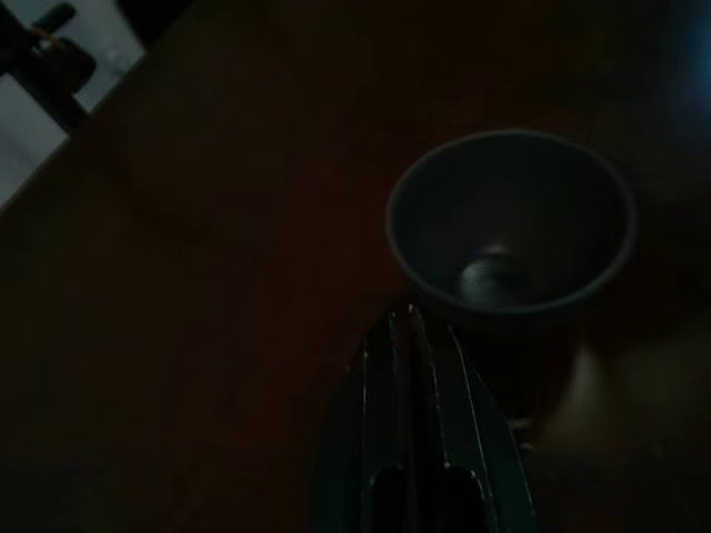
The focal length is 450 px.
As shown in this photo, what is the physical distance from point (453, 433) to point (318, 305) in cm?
17.0

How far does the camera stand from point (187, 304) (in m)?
0.27

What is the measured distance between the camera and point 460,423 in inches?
2.75

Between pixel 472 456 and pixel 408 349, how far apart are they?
25 millimetres

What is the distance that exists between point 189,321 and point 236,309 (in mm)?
29

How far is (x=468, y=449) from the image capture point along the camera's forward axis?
0.220 ft

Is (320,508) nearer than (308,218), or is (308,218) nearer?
(320,508)

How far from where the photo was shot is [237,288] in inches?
10.32

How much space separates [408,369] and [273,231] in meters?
0.22

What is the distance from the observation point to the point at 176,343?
0.820 feet

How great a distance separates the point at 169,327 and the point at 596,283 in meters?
0.22

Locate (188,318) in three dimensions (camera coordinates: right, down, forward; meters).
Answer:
(-0.096, 0.030, 0.259)

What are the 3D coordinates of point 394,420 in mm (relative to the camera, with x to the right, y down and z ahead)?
(6, 25, 73)

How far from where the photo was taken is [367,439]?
0.07m

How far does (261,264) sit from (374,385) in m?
0.20

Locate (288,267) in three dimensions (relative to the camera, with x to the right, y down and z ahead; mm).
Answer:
(-39, 1, 260)

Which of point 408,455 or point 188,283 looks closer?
point 408,455

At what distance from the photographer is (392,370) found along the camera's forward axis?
76mm

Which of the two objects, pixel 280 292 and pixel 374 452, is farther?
pixel 280 292

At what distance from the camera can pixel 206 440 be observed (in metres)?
0.21

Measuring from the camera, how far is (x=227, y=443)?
0.21 metres
